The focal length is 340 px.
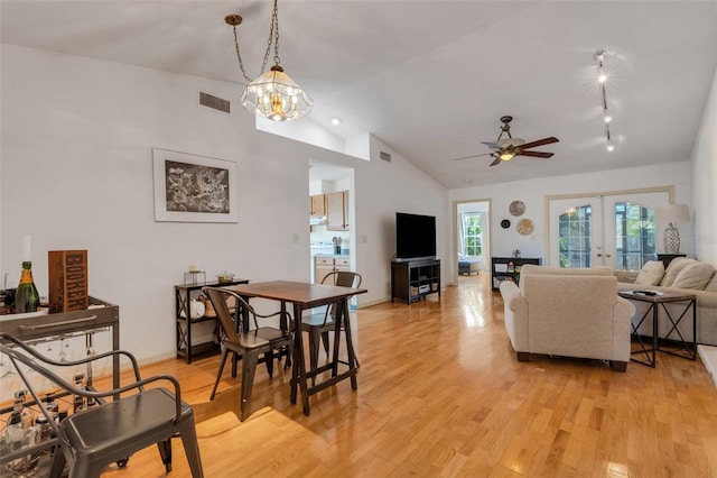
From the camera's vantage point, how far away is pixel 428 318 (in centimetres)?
511

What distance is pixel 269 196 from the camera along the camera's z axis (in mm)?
4387

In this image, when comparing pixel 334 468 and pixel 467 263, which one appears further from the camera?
pixel 467 263

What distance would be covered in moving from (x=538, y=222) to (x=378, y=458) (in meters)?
6.91

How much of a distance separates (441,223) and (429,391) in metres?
5.85

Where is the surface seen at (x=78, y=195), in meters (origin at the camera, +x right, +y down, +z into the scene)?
(-2.40, -0.37, 2.94)

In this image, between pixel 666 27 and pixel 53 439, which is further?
pixel 666 27

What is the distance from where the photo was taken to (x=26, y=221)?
106 inches

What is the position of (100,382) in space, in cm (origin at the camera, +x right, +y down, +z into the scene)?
(-221, 122, 294)

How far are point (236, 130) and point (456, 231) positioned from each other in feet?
19.5

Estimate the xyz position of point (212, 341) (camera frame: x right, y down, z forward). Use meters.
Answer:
(-1.59, 1.11, 3.72)

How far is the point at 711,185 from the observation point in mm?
3666

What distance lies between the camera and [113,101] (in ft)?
10.3

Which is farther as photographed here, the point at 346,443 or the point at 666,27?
the point at 666,27

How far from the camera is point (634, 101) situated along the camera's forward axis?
4.32m

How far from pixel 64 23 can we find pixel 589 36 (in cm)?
448

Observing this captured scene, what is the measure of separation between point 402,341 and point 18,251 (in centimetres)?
357

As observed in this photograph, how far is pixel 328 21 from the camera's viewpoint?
9.98 ft

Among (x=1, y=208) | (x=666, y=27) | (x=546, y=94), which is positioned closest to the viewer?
(x=1, y=208)

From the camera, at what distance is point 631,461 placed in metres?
1.81

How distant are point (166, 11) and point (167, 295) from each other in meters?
2.50

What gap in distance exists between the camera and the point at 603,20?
10.3ft

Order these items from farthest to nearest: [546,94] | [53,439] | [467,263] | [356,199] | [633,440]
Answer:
[467,263]
[356,199]
[546,94]
[633,440]
[53,439]
